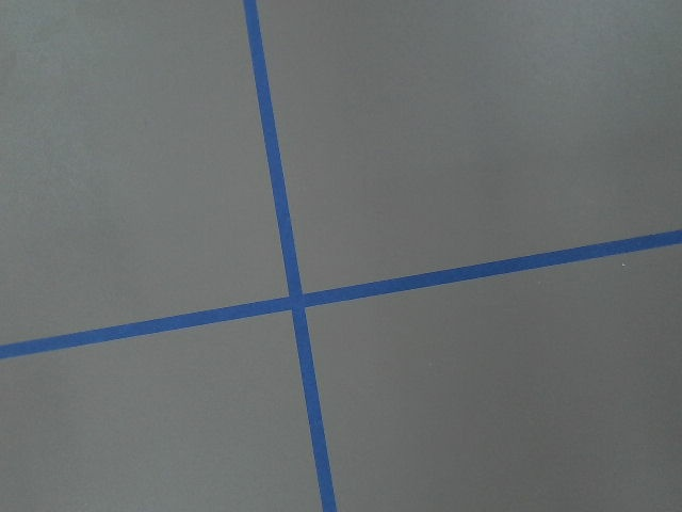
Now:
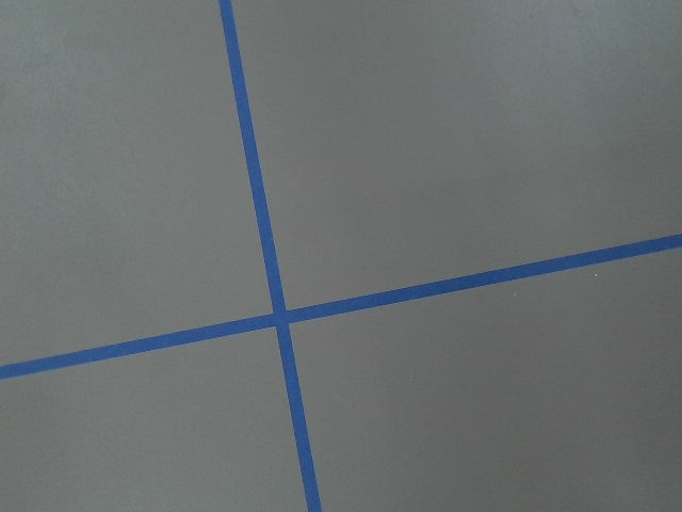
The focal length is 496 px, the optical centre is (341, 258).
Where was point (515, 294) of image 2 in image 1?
[539, 283]
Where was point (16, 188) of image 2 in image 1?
[25, 160]
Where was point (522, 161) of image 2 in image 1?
[550, 146]
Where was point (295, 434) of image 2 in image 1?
[309, 421]
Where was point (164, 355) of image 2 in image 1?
[176, 337]
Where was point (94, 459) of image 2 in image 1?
[102, 441]
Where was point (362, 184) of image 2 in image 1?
[384, 165]
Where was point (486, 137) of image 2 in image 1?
[514, 119]
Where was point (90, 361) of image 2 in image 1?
[99, 341]
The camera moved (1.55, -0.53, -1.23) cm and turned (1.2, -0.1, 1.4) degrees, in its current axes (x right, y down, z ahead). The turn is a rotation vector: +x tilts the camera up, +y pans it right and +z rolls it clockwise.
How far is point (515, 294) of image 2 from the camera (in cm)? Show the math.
Match in image 1: (539, 283)
Lens distortion: small
With the camera's turn undone = (539, 283) rotated by (-1.2, 0.1, -1.4) degrees = (541, 289)
Parallax in x = 541 - 515 = 26 px
Pixels from centre = 541 - 341 = 200 px
Depth = (focal length * move right - pixels from centre * move ahead) / parallax = (496 * 1.55 - 200 * (-1.23)) / 26 = (768.8 - (-246)) / 26 = 1014.8 / 26 = 39.0 cm
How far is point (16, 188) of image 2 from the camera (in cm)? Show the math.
Match in image 1: (25, 160)
Lens distortion: small
With the camera's turn undone = (25, 160) rotated by (-1.2, 0.1, -1.4) degrees = (25, 179)
Parallax in x = 25 - 16 = 9 px, too small to triangulate
Depth ~ 40.9 cm
